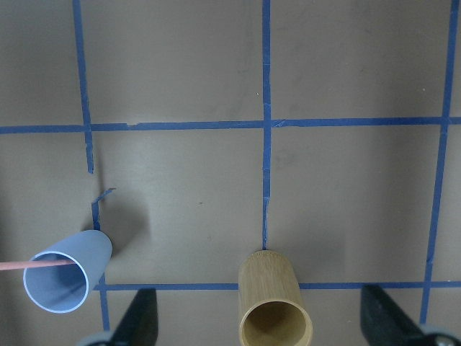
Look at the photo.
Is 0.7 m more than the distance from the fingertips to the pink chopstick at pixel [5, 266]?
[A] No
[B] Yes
B
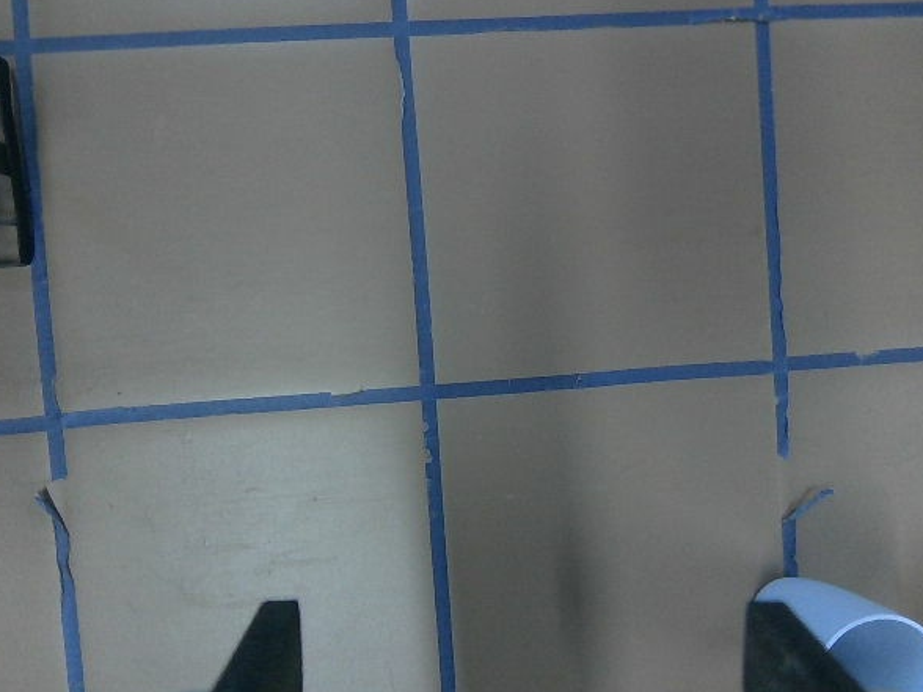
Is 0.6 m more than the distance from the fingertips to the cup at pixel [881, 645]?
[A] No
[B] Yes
B
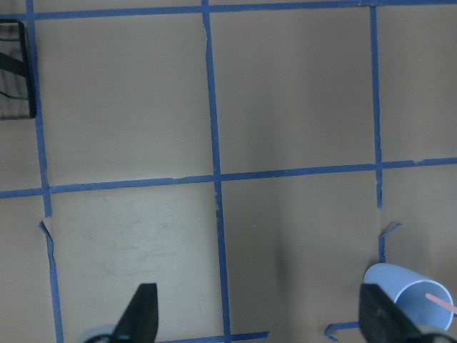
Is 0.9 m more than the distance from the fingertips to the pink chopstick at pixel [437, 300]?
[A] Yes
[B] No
A
